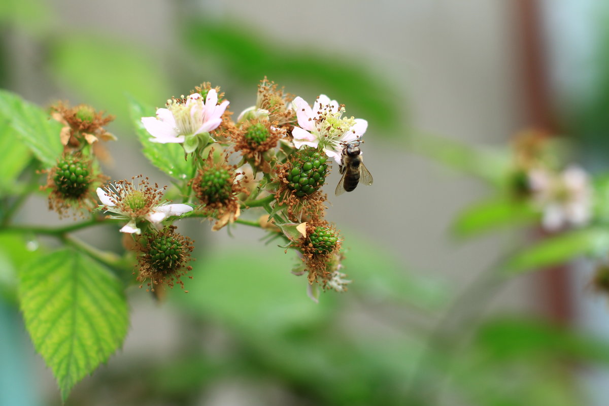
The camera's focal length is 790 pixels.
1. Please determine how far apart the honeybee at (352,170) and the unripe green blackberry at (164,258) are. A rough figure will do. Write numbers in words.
Six centimetres.
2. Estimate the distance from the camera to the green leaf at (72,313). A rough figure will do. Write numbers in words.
Twenty-one centimetres.
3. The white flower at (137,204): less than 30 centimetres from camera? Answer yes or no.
Yes.
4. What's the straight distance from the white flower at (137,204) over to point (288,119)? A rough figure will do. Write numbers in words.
Four centimetres.
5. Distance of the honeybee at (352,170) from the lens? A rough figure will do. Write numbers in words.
Twenty-one centimetres.
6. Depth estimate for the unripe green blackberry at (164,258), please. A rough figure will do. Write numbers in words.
Nineteen centimetres.
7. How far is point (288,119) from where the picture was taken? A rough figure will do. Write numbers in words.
Twenty-one centimetres.
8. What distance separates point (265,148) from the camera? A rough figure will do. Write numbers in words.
Twenty centimetres.
